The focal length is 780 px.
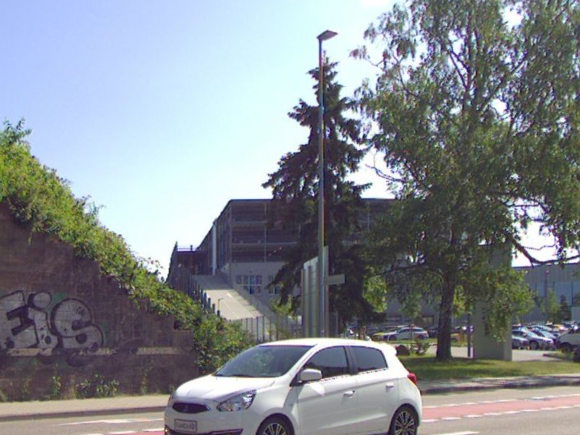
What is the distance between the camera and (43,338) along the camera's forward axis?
17.2m

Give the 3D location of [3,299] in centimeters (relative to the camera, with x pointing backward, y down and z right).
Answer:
(-1667, 171, -642)

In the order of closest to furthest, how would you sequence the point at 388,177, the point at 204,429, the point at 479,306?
the point at 204,429, the point at 479,306, the point at 388,177

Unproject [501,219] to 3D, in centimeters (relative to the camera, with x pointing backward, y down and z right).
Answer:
(-3430, 22, 825)

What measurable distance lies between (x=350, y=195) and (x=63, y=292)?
21.5 m

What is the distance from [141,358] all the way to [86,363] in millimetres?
1592

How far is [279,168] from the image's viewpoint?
132ft

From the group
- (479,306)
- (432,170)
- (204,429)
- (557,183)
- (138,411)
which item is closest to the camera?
(204,429)

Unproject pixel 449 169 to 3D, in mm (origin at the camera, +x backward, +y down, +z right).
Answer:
(-35355, -1816, 6395)

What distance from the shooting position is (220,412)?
9.00 metres

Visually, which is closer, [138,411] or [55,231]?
[138,411]

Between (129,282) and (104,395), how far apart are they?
3.10m

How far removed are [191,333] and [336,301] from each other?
15790 millimetres

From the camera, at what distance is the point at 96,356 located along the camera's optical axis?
59.5 ft

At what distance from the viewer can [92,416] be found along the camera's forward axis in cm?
1384

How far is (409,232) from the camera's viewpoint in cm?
3660

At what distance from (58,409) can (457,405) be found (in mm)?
8238

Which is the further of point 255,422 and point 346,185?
point 346,185

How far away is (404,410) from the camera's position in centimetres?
1135

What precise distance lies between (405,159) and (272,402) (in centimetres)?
3359

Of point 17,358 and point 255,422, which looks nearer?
point 255,422

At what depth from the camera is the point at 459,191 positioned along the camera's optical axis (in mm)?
37411

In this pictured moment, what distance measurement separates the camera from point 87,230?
758 inches
